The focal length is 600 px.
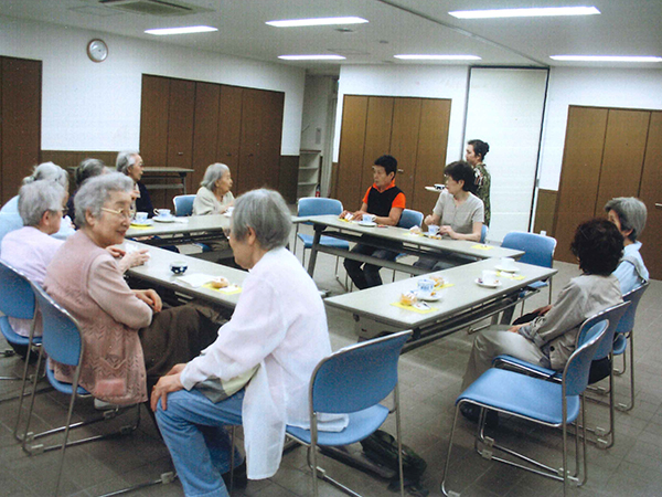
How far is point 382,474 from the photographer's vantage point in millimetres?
2701

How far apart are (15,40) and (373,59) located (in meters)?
4.93

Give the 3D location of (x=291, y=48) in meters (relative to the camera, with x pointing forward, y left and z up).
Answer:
(8.67, 0.56, 2.89)

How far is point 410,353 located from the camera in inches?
173

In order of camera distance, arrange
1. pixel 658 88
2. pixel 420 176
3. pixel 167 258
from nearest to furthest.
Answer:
pixel 167 258 < pixel 658 88 < pixel 420 176

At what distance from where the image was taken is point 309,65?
1120 centimetres

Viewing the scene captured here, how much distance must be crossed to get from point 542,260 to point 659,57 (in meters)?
3.71

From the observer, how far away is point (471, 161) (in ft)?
21.6

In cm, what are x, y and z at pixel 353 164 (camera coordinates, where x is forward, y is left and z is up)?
(1054, -40, 148)

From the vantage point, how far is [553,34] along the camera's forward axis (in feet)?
19.7

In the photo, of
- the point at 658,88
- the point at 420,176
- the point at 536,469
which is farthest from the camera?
the point at 420,176

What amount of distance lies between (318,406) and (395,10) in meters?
4.48

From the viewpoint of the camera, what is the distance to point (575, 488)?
9.06 feet

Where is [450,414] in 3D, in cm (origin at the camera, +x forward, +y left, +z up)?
(345, -69, -95)

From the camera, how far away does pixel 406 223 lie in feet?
19.1

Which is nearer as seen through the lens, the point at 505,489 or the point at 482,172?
the point at 505,489

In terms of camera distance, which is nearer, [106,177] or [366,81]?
[106,177]

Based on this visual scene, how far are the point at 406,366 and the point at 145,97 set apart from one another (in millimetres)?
6836

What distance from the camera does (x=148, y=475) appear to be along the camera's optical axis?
8.63 ft

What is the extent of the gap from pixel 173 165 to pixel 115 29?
7.75ft

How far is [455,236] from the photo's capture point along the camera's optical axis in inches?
193

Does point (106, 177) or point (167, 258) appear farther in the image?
point (167, 258)

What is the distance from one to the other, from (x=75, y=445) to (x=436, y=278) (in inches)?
81.2
